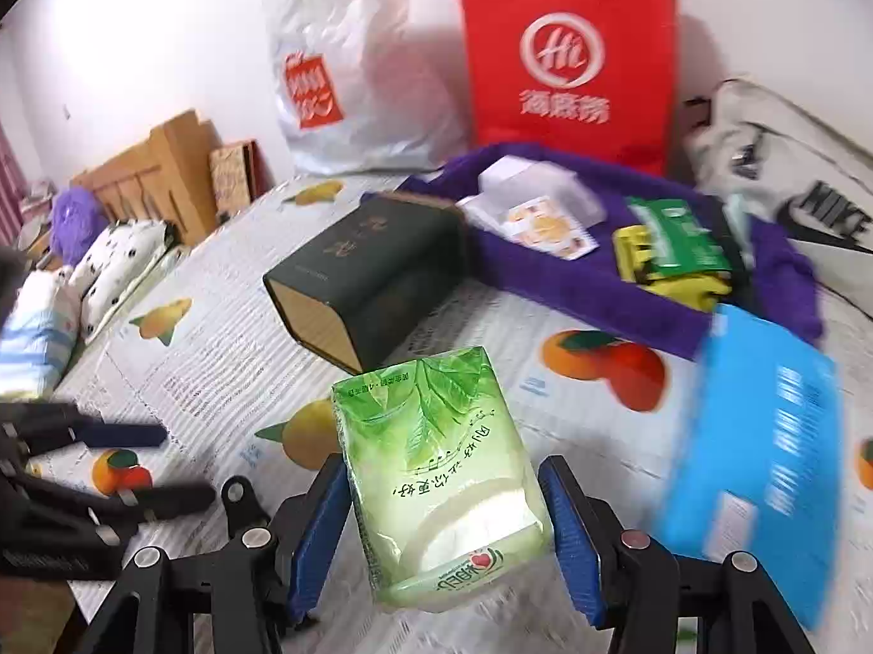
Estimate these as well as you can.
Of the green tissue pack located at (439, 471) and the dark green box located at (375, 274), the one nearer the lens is the green tissue pack.
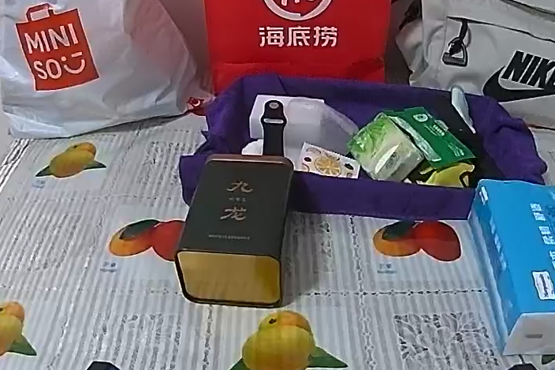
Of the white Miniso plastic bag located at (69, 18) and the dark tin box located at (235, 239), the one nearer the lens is the dark tin box.
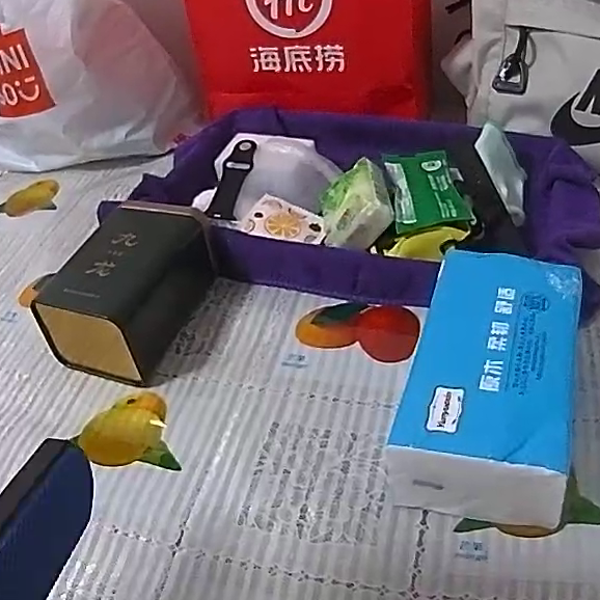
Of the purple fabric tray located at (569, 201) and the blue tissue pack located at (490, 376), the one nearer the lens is the blue tissue pack.
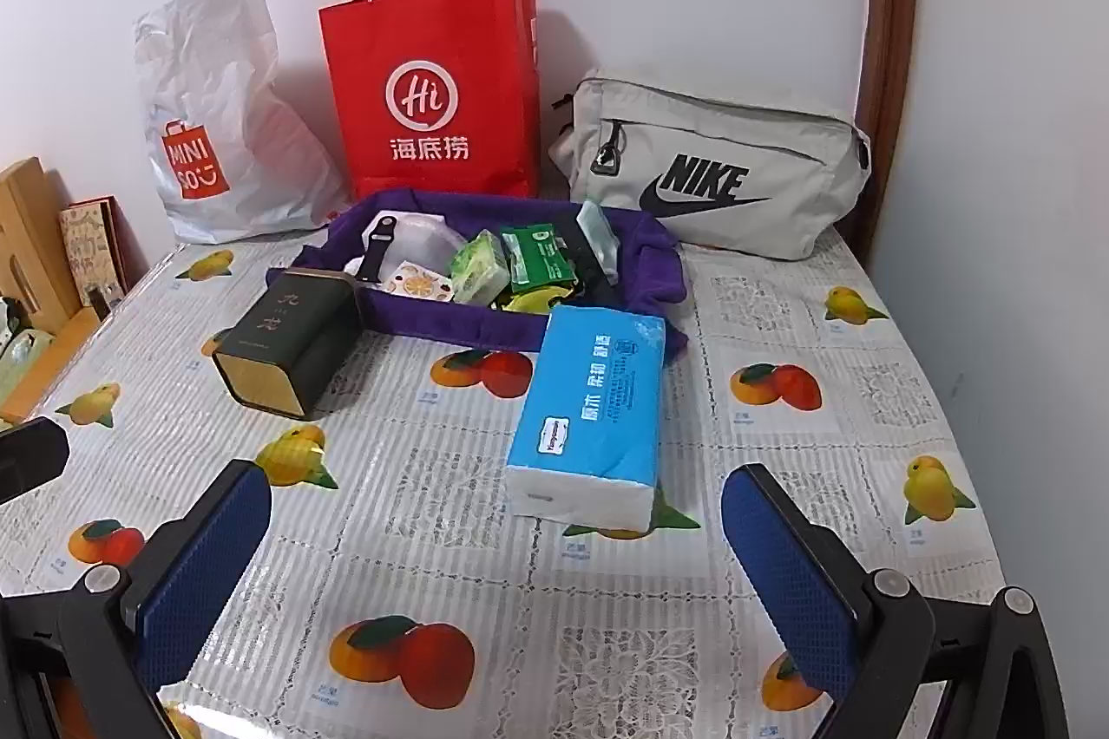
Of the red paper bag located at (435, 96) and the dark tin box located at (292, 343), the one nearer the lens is the dark tin box.
